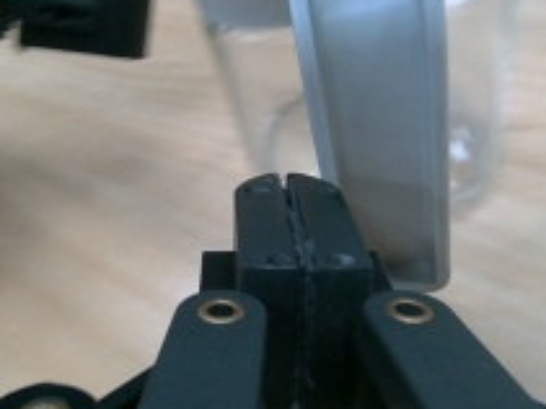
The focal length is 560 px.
1. How far apart, point to point, are the handle located at (376,76) and the spot at pixel (438,66)?
[A] 22mm
[B] 11mm
B
2. What depth does the camera see the spot at pixel (438,66) at?
[A] 64mm
[B] 98mm
[C] 227mm
[D] 149mm
B
3. Camera-to-spot at pixel (298,275) range?
[A] 159mm
[B] 320mm
[C] 79mm
[D] 645mm
C
4. I'm wondering how far the spot at pixel (37,122) is from the spot at pixel (177,216).
[A] 329mm
[B] 597mm
[C] 100mm
[D] 181mm
C
